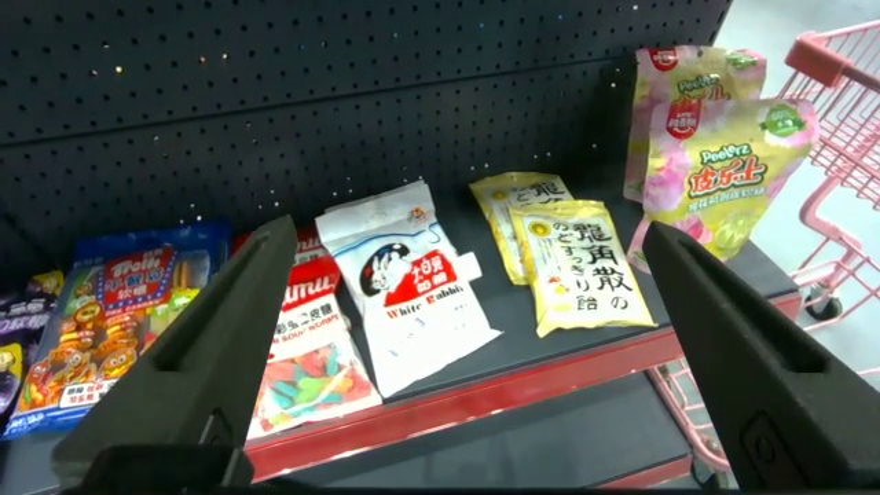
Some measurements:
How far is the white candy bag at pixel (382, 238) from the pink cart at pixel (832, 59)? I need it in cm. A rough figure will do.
around 53 cm
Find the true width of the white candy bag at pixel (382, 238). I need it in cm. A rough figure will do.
around 12 cm
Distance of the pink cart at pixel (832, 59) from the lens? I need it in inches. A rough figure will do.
around 19 in
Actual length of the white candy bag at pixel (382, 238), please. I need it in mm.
around 212 mm
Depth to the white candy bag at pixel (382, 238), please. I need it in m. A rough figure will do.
around 0.52 m
